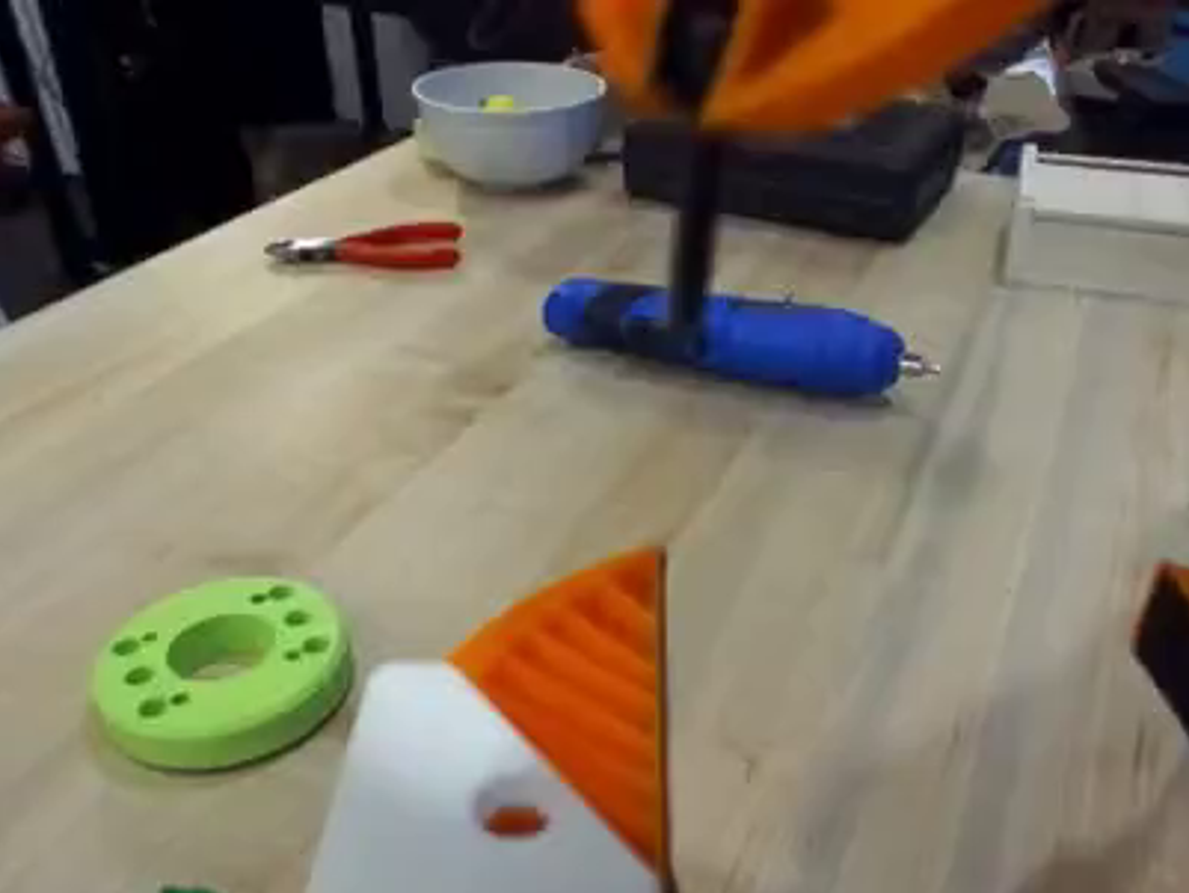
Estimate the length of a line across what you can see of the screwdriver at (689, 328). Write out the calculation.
Physical size ≈ 22.7 cm
Edges: (547, 305), (939, 370)
Size in pixels = √((939 - 547)² + (370 - 305)²) = 397 px
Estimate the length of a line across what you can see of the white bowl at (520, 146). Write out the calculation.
Physical size ≈ 13.6 cm
Edges: (422, 124), (600, 124)
Size in pixels = 600 - 422 = 178 px
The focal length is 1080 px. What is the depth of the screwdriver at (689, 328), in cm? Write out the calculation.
Depth = focal length · physical size / size in pixels = 1080 · 22.7 / 397 = 61.8 cm
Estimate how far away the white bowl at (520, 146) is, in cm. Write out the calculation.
Depth = focal length · physical size / size in pixels = 1080 · 13.6 / 178 = 82.5 cm
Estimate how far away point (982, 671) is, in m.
0.42
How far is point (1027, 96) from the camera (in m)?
1.38
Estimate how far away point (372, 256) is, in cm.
73.7
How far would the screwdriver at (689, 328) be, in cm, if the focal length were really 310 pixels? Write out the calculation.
Depth = focal length · physical size / size in pixels = 310 · 22.7 / 397 = 17.7 cm
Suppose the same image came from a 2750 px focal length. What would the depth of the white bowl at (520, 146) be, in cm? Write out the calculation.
Depth = focal length · physical size / size in pixels = 2750 · 13.6 / 178 = 210.1 cm
